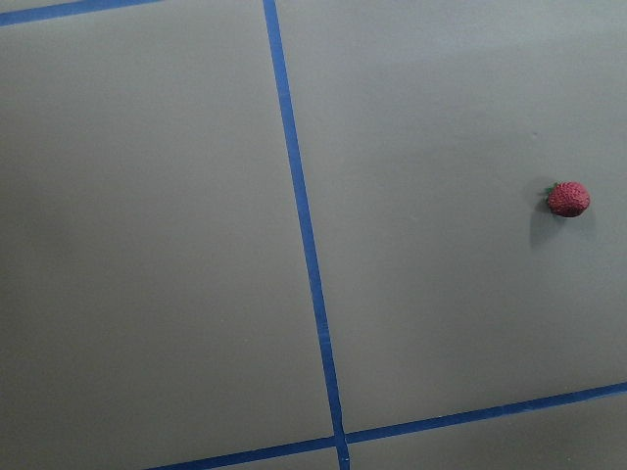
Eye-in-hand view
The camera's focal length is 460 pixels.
the surface at 244,177 camera distance:
38.1 cm
the surface at 96,79 depth:
37.0 cm
the surface at 159,205 depth:
38.0 cm
